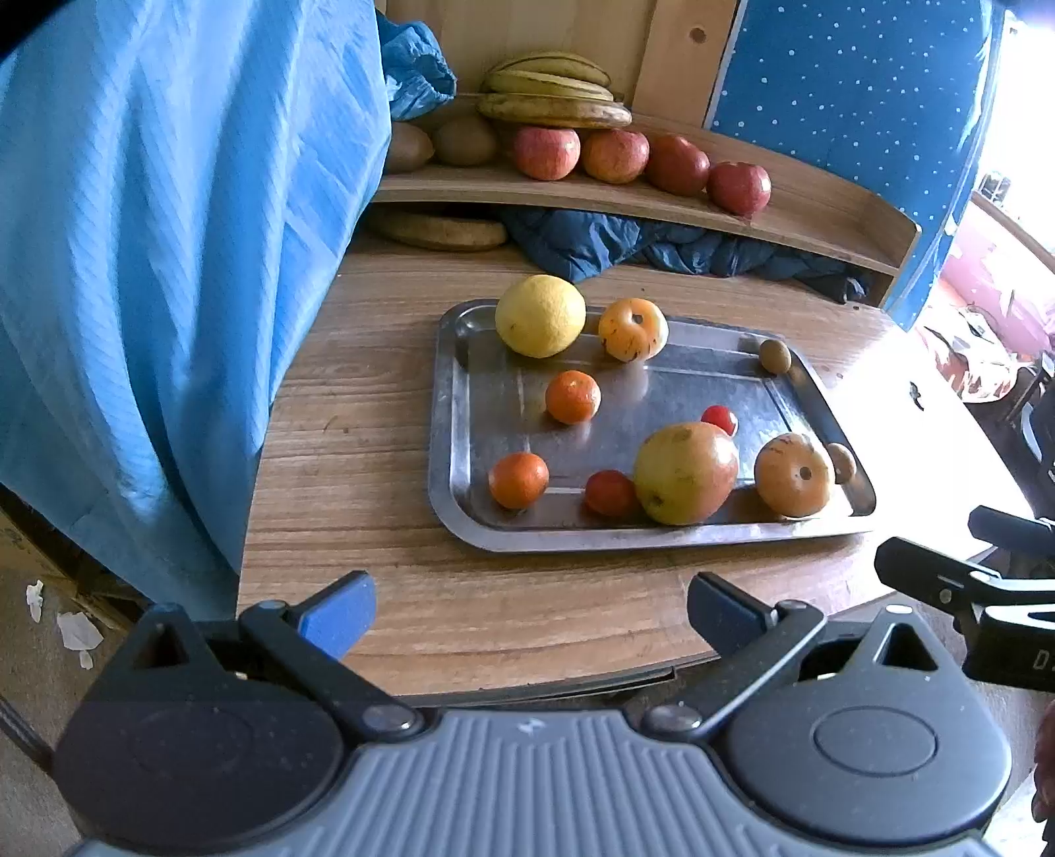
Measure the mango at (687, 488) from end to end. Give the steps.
Physical span ≈ 5.1 cm
Opposite edges: (681, 423), (691, 525)
Span in pixels = √((691 - 681)² + (525 - 423)²) = 102 px
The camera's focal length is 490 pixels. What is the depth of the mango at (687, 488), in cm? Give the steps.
Distance from the camera = focal length × physical span / span in pixels = 490 × 5.1 / 102 = 24.5 cm
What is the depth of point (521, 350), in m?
0.302
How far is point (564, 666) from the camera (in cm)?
19.6
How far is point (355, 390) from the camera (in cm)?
27.9
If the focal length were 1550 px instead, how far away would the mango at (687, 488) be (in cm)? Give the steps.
Distance from the camera = focal length × physical span / span in pixels = 1550 × 5.1 / 102 = 77.5 cm
